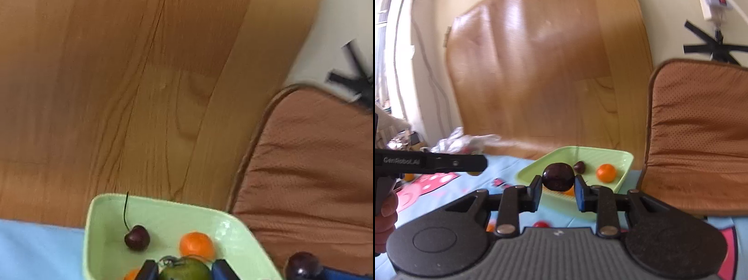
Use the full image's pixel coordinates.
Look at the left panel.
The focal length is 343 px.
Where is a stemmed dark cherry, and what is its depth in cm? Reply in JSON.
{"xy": [136, 238], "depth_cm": 37.0}
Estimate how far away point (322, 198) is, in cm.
51.8
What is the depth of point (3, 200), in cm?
37.5
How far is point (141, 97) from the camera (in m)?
0.384
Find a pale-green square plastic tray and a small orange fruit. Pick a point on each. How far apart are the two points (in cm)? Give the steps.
Pale-green square plastic tray: pixel (108, 235), depth ~ 37.3 cm
Small orange fruit: pixel (196, 243), depth ~ 37.4 cm
Difference in the image plane ~ 9.9 cm
Depth difference = 37.4 - 37.3 = 0.1 cm
Straight-line distance = sqrt(difference in the image plane**2 + depth difference**2) = sqrt(9.9**2 + 0.1**2) = 9.9 cm
